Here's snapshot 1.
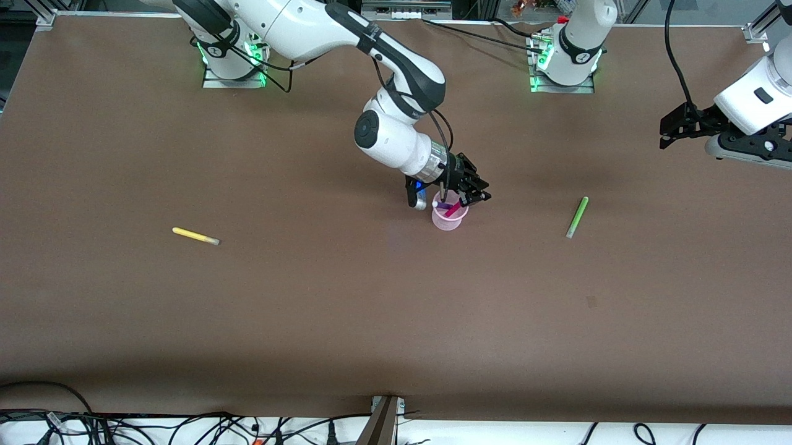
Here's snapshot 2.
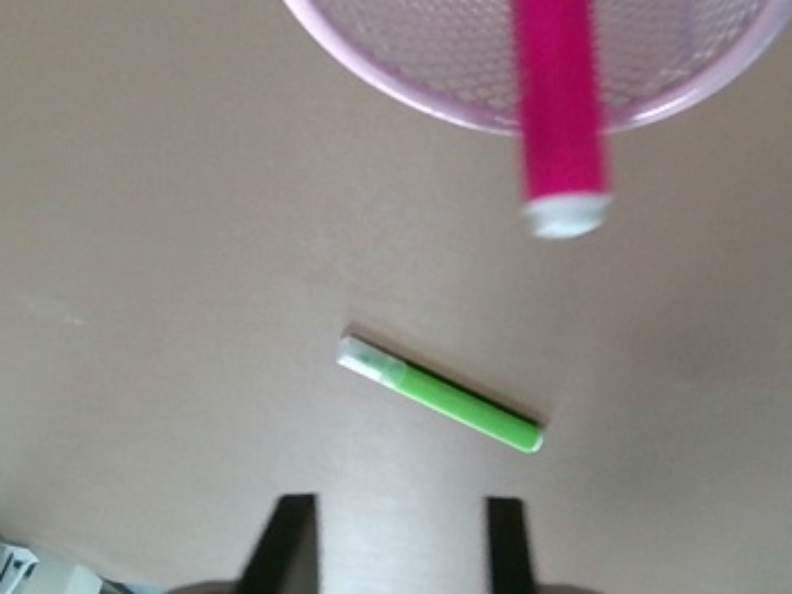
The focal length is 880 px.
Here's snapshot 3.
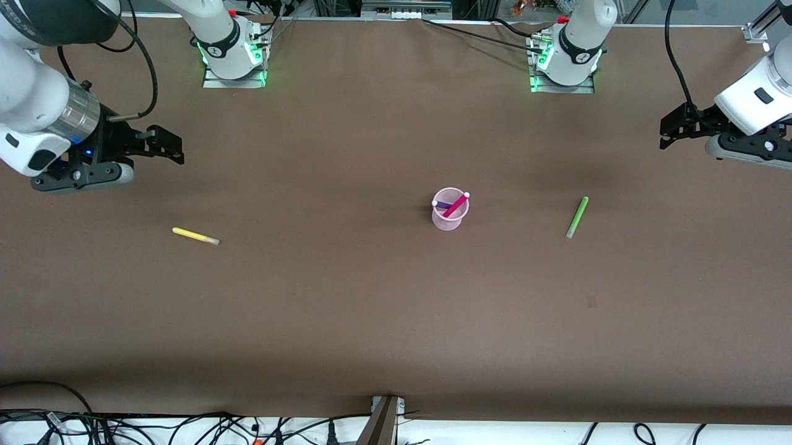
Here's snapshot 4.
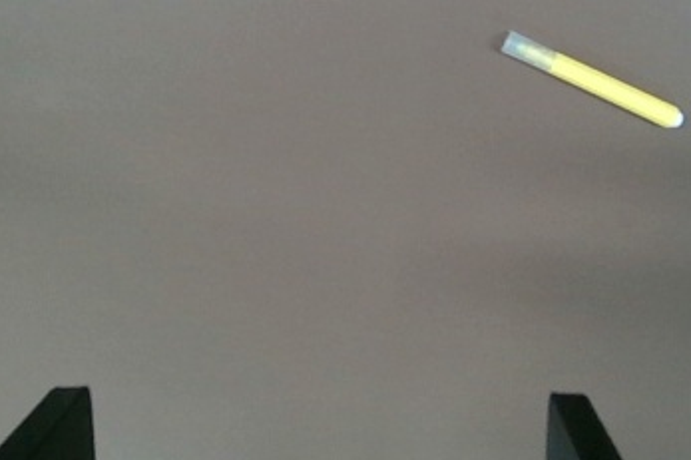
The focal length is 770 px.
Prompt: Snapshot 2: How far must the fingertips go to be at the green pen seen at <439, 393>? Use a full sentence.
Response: The gap between the jaw tips and the green pen seen at <439, 393> is about 0.307m.

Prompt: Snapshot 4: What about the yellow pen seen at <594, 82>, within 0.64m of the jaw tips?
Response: Yes

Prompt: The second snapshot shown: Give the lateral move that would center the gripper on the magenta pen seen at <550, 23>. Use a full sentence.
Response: The horizontal offset in the image from the tool tip to the magenta pen seen at <550, 23> is 0.025m right.

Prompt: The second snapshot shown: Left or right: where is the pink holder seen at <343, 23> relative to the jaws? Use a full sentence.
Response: Measured against the claw, the pink holder seen at <343, 23> lies left.

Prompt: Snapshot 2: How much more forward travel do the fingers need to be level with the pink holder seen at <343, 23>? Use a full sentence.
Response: The approach depth from the fingertips to the pink holder seen at <343, 23> is about 0.008m.

